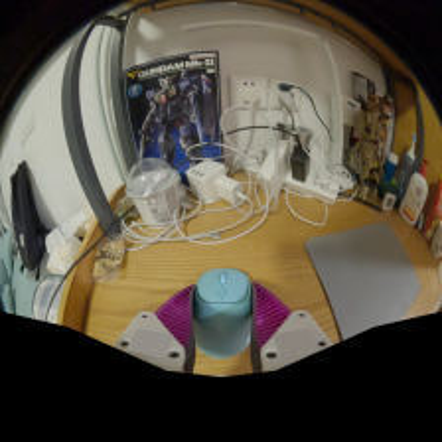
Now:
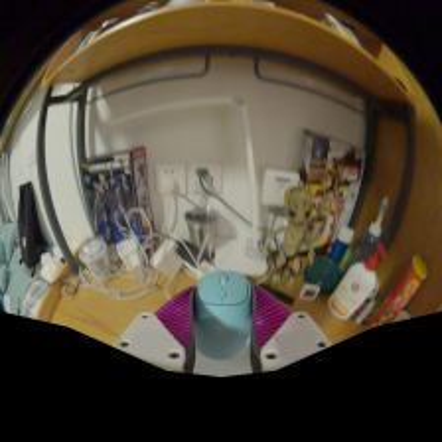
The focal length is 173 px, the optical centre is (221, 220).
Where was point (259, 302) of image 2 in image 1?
on the gripper
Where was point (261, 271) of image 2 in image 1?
[350, 185]
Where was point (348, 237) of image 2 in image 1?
[395, 160]
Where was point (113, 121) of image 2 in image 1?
[167, 38]
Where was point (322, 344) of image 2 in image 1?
on the gripper
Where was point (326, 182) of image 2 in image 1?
[377, 113]
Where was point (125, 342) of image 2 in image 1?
on the gripper
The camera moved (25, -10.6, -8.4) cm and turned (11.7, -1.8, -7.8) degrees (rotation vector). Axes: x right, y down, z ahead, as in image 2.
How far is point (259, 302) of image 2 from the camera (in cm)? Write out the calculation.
In image 1: it moves with the camera, so can't triangulate
Depth ~ 12.0 cm
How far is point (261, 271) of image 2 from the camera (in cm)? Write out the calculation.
In image 1: (350, 185)
Lens distortion: too large to triangulate
Depth ~ 42.7 cm
